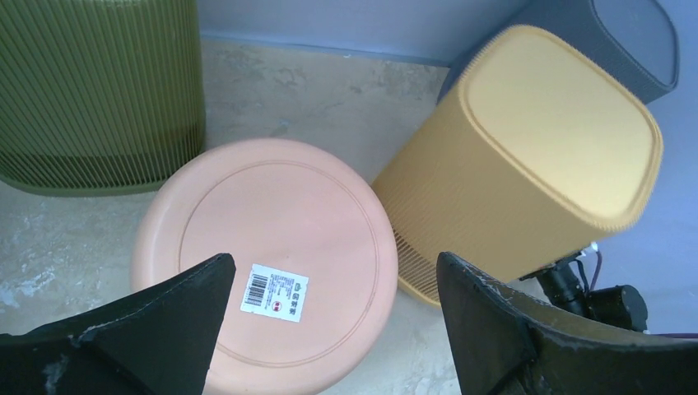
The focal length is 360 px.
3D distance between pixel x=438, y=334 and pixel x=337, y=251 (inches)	15.1
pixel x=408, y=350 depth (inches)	21.7
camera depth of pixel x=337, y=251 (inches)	11.0
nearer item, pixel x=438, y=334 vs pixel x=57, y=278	pixel x=57, y=278
